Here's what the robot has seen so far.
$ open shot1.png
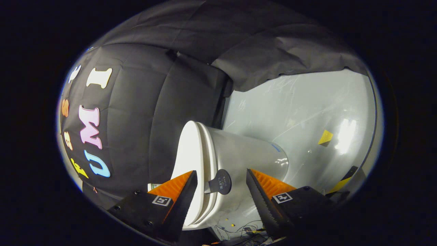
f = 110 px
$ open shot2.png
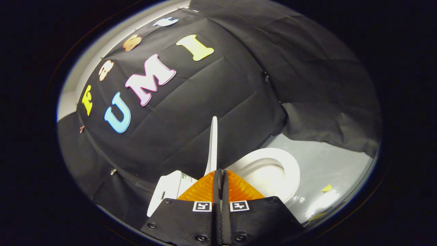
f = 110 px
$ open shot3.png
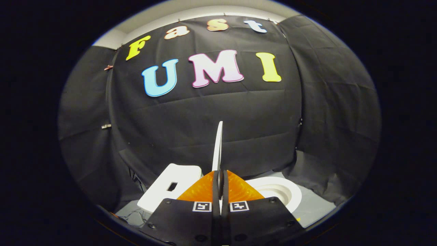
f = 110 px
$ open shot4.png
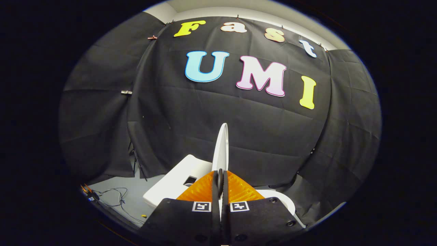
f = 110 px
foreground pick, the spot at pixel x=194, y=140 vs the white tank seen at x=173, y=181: white tank seen at x=173, y=181
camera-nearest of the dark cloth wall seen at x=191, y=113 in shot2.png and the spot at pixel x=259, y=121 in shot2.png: dark cloth wall seen at x=191, y=113 in shot2.png
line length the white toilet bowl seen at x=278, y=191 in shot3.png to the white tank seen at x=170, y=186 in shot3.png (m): 0.478
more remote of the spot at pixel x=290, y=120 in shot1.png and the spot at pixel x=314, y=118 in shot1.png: spot at pixel x=290, y=120 in shot1.png
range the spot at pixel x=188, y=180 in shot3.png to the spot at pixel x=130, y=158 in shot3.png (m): 0.833
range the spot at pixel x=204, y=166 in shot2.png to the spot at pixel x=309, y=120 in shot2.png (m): 0.915
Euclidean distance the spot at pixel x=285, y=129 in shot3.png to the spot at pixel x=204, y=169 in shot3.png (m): 0.727
